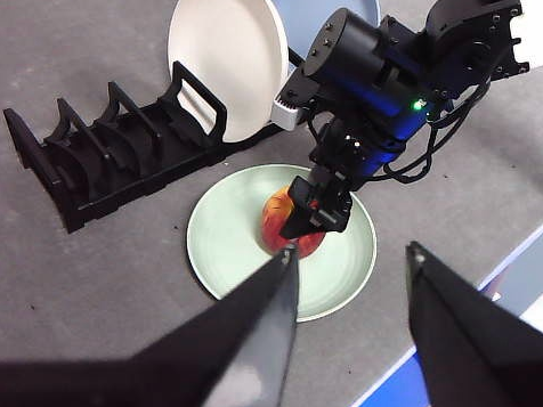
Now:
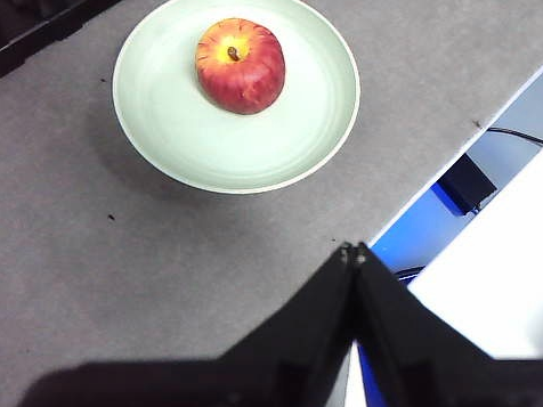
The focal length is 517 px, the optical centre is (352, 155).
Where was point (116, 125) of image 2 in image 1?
[183, 262]
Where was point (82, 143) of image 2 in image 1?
[153, 274]
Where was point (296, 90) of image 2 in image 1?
[327, 246]
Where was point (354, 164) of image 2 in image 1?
[369, 309]
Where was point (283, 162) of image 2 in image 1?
[312, 301]
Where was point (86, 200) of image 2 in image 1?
[150, 320]
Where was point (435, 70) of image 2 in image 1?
[435, 239]
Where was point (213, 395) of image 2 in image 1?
on the gripper
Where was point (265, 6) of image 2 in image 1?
hidden
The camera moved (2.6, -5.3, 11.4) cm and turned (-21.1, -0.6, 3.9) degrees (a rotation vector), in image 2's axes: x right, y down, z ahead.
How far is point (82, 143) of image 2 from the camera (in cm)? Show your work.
Same point in image 1: (153, 274)
Lens distortion: small
Corrected for the turn = (153, 274) rotated by (21.1, 0.6, -3.9) degrees = (165, 94)
Disparity in x = 165 − 82 = 83 px
Pixels from centre = 165 − 352 = -187 px
Depth = (focal length × move right − pixels from centre × move ahead) / disparity = (517 × 2.6 − (-187) × 11.4) / 83 = (1344.2 − (-2131.8)) / 83 = 3476 / 83 = 41.9 cm
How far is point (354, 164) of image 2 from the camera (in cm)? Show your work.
Same point in image 1: (369, 309)
Lens distortion: small
Corrected for the turn = (369, 309) rotated by (21.1, 0.6, -3.9) degrees = (377, 113)
Disparity in y = 113 − 164 = -51 px
Pixels from centre = 113 − 155 = -42 px
Depth = (focal length × move down − pixels from centre × move ahead) / disparity = (517 × (-5.3) − (-42) × 11.4) / (-51) = (-2740.1 − (-478.8)) / (-51) = -2261.3 / (-51) = 44.3 cm
